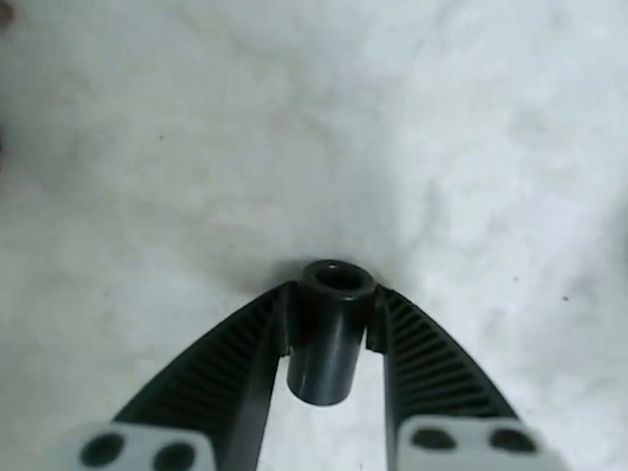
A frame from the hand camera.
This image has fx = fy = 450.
What's the distance from my viewpoint to the sleeve located at column 329, row 345? A rough figure will do. Spell it out. Answer: one hundred twenty-four millimetres
How far is it from the sleeve located at column 329, row 345 over to point column 246, row 51? A rough figure will do. Spell it out. Answer: seventy-nine millimetres
Measure the straight-line distance from point column 242, row 428 to point column 294, row 265. A rough figure will do. Spell it out. Answer: fifty-four millimetres
